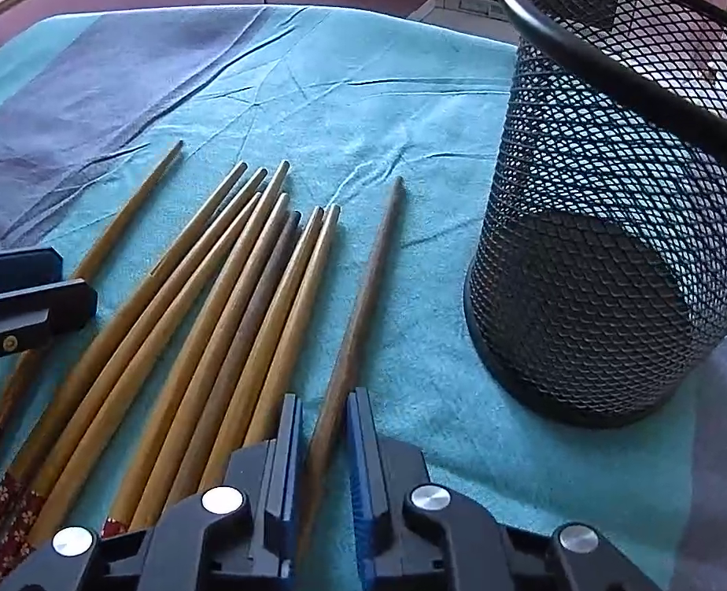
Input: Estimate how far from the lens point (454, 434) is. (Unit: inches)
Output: approx. 4.9 in
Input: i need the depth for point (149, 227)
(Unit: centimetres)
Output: approx. 17.3 cm
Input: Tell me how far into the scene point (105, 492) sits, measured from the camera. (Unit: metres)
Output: approx. 0.112 m
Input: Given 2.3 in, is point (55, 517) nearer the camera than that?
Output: no
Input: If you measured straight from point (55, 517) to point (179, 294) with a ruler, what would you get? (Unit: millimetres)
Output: approx. 81 mm
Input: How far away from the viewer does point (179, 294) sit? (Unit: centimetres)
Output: approx. 14.9 cm
